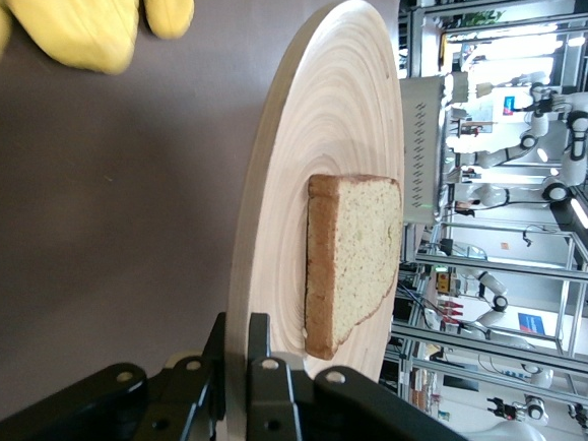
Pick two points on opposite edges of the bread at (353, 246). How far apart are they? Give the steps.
Actual span: about 10.6 cm
Opposite edges: (351, 330), (356, 176)
Span in the image = sqrt((356 - 351)^2 + (330 - 176)^2) = 154 px
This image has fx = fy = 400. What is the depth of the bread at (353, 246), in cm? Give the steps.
Distance = focal length * actual span / span in the image = 400 * 10.6 / 154 = 27.5 cm
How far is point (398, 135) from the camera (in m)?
0.312
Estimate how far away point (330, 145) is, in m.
0.253
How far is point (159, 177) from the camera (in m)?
0.306
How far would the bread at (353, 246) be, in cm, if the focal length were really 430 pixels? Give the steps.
Distance = focal length * actual span / span in the image = 430 * 10.6 / 154 = 29.6 cm
